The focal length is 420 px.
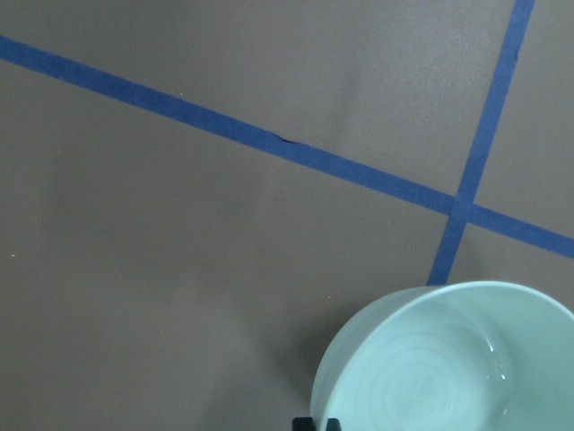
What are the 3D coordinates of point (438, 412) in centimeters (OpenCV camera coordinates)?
(7.4, 9.5, 20.3)

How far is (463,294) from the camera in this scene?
18.8cm

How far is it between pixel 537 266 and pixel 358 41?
0.485ft

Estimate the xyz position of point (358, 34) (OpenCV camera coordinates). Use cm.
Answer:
(3.5, -8.9, 20.2)

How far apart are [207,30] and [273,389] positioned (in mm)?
176

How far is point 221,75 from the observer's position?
7.73 inches

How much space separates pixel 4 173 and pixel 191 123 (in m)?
0.09

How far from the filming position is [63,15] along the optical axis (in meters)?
0.19

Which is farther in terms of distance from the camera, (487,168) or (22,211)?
(487,168)

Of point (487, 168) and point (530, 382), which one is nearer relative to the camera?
point (530, 382)

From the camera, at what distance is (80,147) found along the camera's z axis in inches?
7.55

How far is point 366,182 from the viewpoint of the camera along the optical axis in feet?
0.68

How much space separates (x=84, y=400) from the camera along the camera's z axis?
0.20 metres

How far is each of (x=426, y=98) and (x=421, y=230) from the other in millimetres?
66

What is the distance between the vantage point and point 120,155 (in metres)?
0.19

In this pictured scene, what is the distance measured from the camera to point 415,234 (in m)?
0.21

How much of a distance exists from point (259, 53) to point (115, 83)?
0.225ft

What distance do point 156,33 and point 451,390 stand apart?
0.722 ft

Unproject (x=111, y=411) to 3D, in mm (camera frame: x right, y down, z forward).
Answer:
(-84, 93, 200)

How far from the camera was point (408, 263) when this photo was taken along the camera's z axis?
0.21 metres
